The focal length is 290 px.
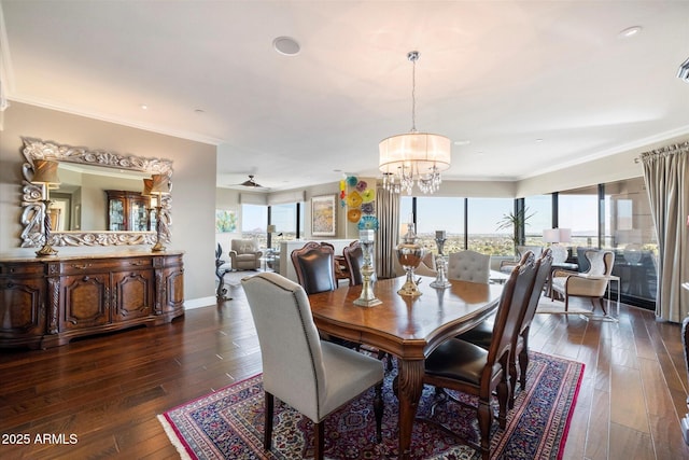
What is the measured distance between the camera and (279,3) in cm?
175

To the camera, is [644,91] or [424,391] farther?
[644,91]

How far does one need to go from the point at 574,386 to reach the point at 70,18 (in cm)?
448

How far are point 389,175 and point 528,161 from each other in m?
3.83

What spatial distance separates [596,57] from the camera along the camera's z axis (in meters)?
2.26

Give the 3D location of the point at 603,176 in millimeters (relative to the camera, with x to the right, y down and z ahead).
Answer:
(4547, -945, 5141)

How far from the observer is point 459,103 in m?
3.11

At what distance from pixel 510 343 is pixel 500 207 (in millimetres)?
6702

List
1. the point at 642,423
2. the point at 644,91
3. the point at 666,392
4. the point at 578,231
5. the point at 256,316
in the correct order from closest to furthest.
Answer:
the point at 256,316
the point at 642,423
the point at 666,392
the point at 644,91
the point at 578,231

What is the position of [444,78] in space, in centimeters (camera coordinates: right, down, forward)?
(88, -134, 258)

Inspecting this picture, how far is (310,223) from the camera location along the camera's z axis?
8406 millimetres

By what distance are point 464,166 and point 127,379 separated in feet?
20.5

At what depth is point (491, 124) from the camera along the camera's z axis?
12.2 ft

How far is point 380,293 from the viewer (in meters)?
2.36

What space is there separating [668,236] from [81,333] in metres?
7.25

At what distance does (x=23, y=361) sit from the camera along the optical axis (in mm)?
2633

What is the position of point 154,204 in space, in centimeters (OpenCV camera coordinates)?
(-258, -35, 397)

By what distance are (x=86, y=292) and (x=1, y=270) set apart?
0.67 meters

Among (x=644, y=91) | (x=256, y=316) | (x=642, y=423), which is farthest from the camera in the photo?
(x=644, y=91)

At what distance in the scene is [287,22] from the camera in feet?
6.24

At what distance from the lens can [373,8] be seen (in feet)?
5.79

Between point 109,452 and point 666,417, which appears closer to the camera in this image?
point 109,452

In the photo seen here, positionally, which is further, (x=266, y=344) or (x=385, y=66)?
(x=385, y=66)
